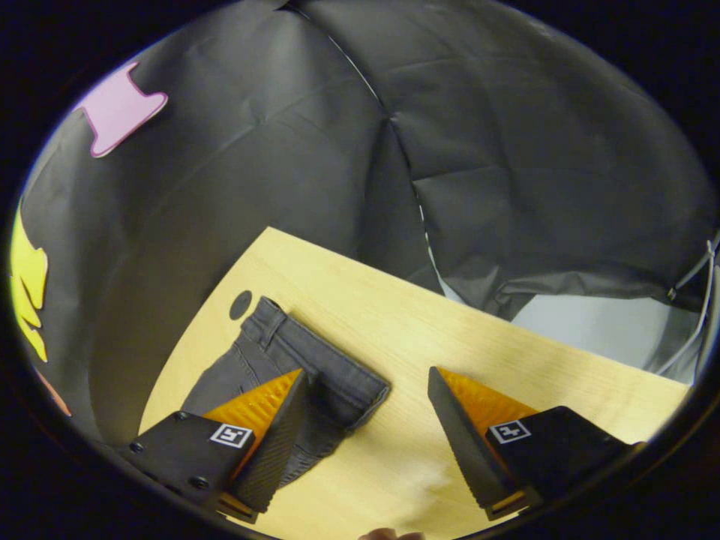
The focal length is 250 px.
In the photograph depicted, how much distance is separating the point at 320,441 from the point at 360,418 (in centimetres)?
3.7

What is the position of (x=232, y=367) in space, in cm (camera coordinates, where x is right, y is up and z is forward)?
(-13.6, -11.5, 20.8)

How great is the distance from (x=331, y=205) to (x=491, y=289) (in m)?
0.658

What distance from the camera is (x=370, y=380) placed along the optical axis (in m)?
0.138

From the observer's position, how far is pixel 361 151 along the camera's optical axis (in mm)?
465

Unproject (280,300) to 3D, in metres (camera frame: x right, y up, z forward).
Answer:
(-0.093, -0.040, 0.266)

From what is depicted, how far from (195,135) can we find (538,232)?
0.880 meters

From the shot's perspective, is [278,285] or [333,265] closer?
[333,265]

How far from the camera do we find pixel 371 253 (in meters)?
0.596

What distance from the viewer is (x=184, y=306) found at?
382 mm

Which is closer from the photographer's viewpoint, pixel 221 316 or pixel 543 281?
pixel 221 316

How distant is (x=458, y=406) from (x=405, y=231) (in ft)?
2.057

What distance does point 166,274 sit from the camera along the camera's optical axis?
1.104ft

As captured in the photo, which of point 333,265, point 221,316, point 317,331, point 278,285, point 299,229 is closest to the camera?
point 317,331

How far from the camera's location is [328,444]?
121 millimetres

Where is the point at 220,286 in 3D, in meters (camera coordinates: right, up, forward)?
(-0.268, -0.033, 0.406)

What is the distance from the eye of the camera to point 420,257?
78.8 centimetres

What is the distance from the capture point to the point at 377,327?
17.0cm

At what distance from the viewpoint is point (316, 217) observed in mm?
489

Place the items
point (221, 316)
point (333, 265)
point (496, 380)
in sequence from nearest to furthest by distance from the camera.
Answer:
1. point (496, 380)
2. point (333, 265)
3. point (221, 316)

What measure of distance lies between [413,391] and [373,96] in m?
0.620

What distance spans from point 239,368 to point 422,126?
0.630 m
